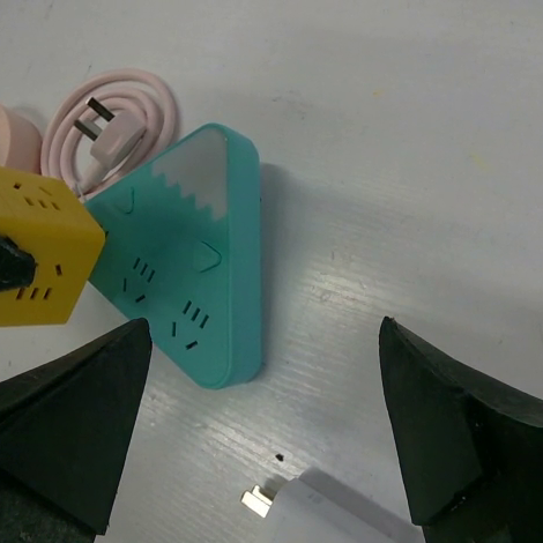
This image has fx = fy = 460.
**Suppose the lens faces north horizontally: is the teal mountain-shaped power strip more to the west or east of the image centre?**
west

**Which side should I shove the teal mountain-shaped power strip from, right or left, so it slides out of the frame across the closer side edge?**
right

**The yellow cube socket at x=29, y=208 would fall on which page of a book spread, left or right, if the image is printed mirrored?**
right

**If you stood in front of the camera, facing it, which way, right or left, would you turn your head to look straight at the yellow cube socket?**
right

